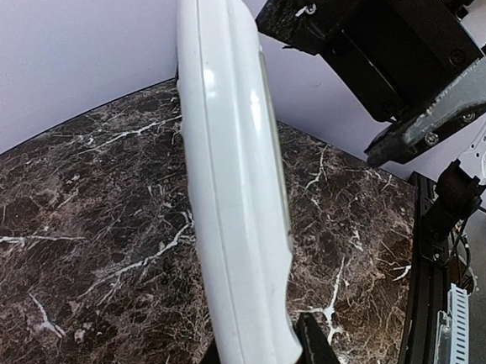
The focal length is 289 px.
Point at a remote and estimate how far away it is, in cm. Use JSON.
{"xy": [231, 182], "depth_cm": 5.9}
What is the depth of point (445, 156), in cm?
63.2
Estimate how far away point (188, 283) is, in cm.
31.6
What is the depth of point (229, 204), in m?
0.059
